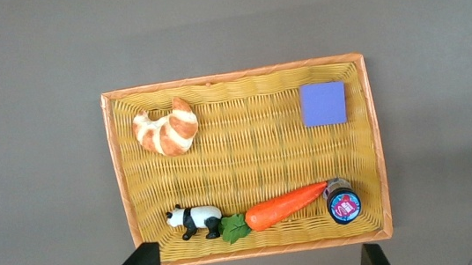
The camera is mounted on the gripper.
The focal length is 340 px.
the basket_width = 10.9 inches
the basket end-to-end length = 15.6 inches
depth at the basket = 22.2 inches
